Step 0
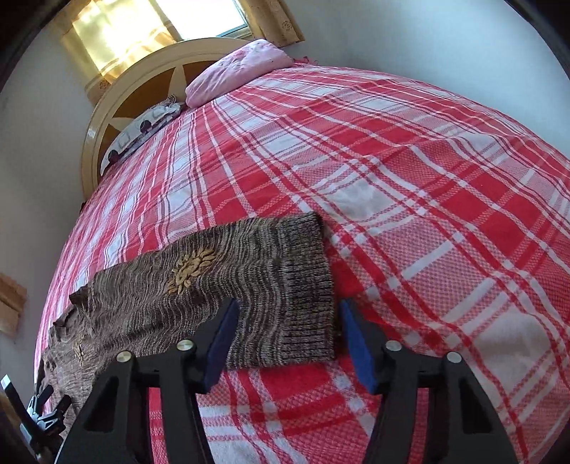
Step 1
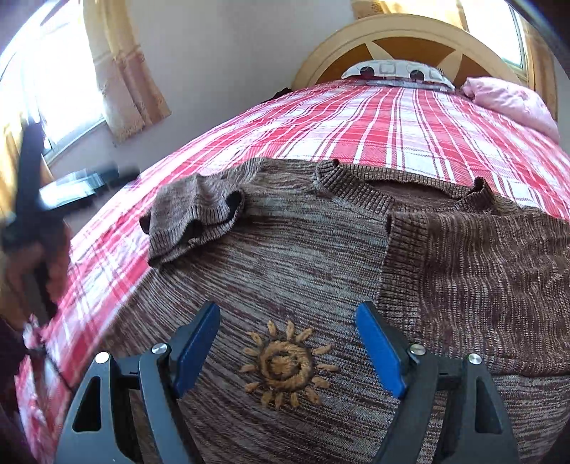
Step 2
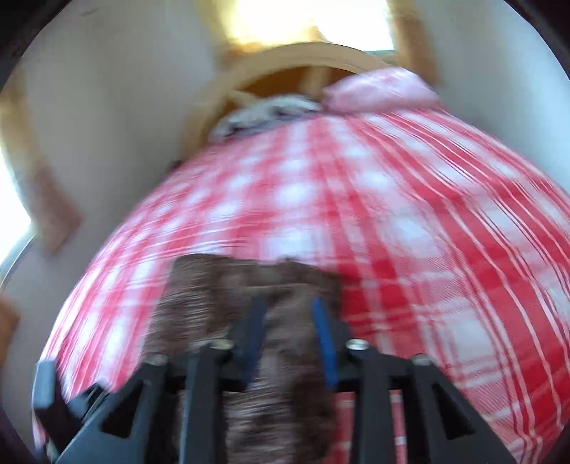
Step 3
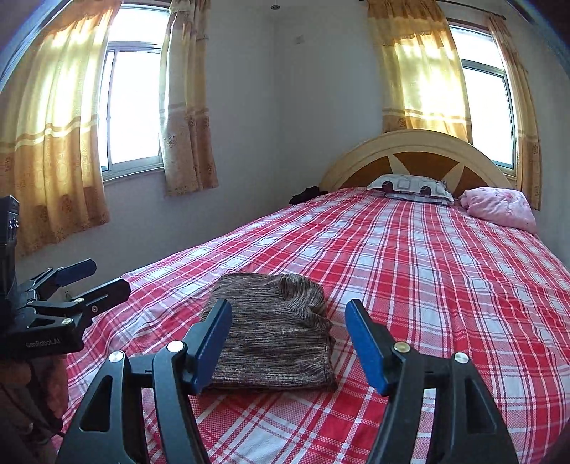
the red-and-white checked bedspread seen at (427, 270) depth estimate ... 44.8 centimeters.
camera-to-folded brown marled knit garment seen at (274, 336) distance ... 26.1 centimeters.
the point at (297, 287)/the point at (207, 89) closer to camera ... The point at (297, 287).
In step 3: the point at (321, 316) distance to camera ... 28.3 centimeters.
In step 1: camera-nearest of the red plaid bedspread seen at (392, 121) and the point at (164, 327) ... The point at (164, 327).
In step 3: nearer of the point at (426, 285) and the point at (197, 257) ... The point at (426, 285).
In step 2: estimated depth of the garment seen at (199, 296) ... 21.7 centimeters.
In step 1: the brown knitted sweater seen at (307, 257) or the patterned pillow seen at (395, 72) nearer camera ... The brown knitted sweater.
